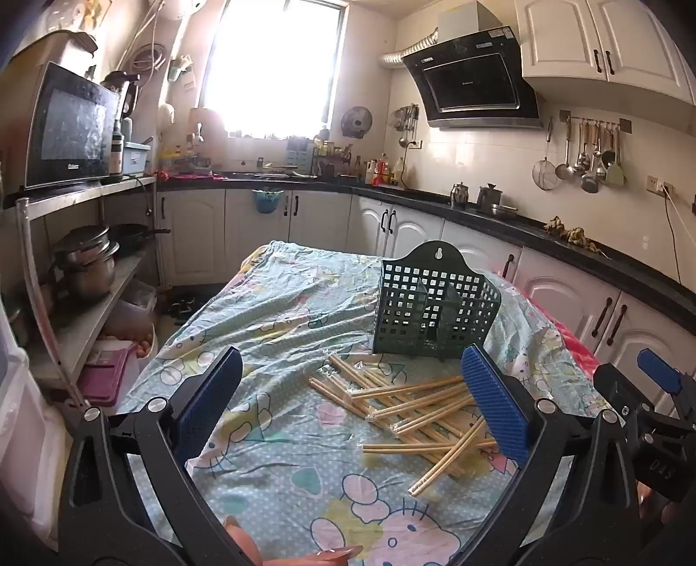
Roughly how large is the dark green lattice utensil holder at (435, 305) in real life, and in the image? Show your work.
Physical size ≈ 17.6 cm
Edges: (433, 357), (442, 241)
Size in the image = √((442 - 433)² + (357 - 241)²) = 116 px
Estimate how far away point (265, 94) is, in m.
1.725
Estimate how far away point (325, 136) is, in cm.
201.4
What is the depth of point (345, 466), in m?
0.203
